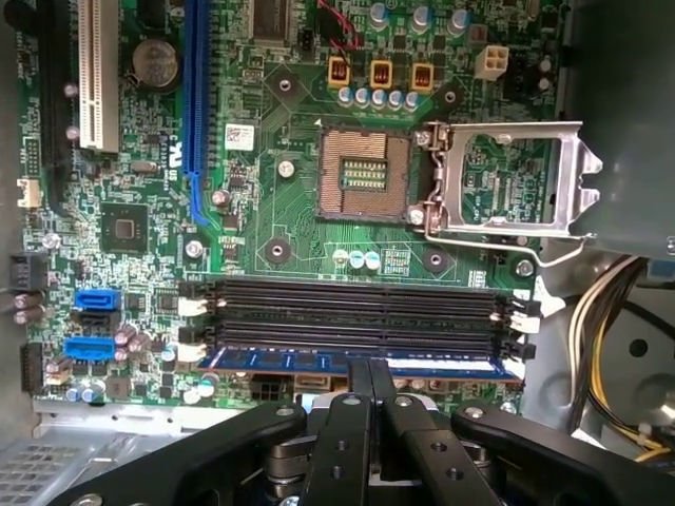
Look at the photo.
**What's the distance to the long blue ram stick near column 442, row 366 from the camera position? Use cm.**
The camera is 18.2cm from the long blue ram stick near column 442, row 366.

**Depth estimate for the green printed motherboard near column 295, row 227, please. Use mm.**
Approximately 196mm.

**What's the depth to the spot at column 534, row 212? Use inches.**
The depth is 7.8in.

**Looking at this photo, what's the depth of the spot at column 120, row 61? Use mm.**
The spot at column 120, row 61 sits about 183mm away.

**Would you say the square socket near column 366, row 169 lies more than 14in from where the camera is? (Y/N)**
N

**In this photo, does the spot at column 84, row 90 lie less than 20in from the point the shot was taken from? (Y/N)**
Y

